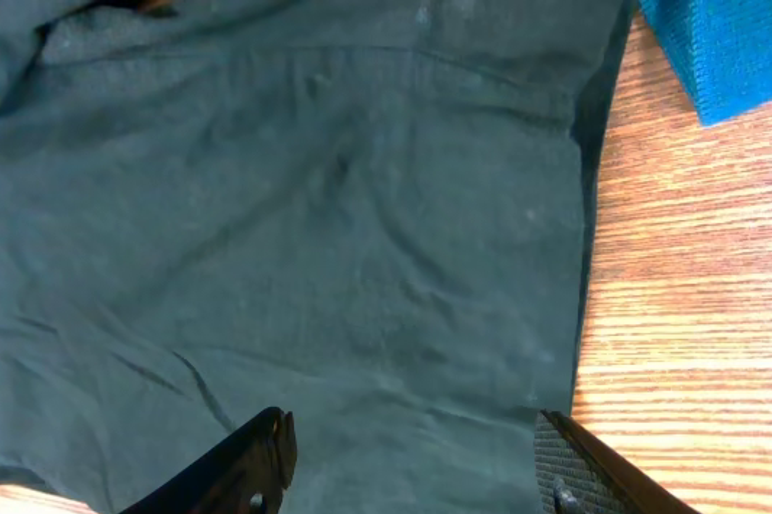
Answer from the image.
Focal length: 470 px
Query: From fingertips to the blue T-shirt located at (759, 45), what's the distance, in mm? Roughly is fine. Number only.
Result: 115
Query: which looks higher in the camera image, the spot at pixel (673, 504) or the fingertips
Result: the fingertips
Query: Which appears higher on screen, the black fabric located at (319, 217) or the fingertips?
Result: the black fabric located at (319, 217)
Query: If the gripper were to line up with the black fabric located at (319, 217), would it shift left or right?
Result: left
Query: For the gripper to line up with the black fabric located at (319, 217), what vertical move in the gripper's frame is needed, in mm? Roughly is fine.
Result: up by 12
